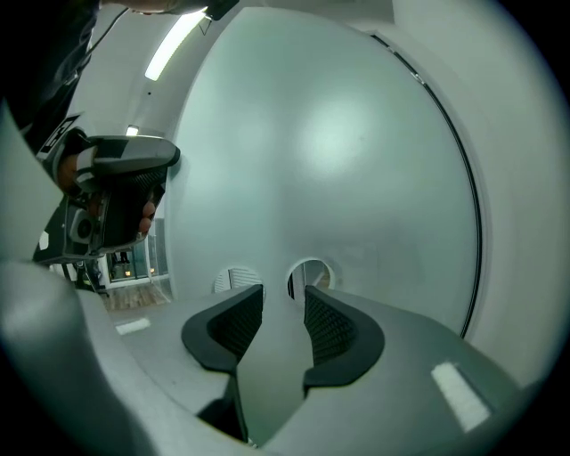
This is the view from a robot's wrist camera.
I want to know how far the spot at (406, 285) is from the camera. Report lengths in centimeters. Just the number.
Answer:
14.3
